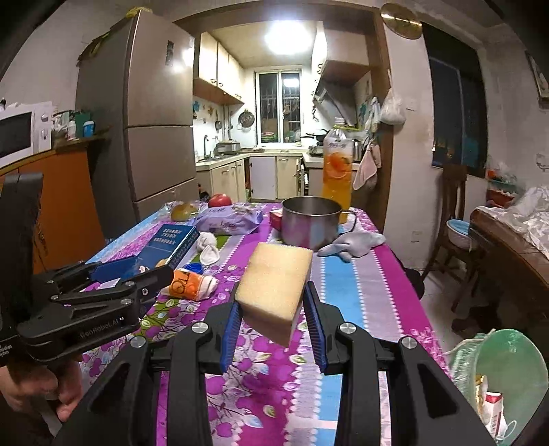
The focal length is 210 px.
Question: Measure the straight-line distance from the steel pot @ x=311, y=220 to the yellow sponge @ x=275, y=281. (in centimeters)
Answer: approx 32.7 centimeters

Question: Measure the straight-line distance from point x=384, y=156 to the orange cup @ x=189, y=285. (in centimeters)
Answer: approx 139.7 centimeters

Question: Measure the straight-line distance from point x=261, y=316 to point x=261, y=283. (in centimeters)
Answer: approx 1.6 centimeters

Question: Measure the straight-line distance from point x=380, y=168 to point x=311, y=74. (in centimeters)
Answer: approx 252.8 centimeters

Question: Measure the straight-line distance from point x=390, y=104 to point x=323, y=380. (in centimeters)
Answer: approx 142.8 centimeters

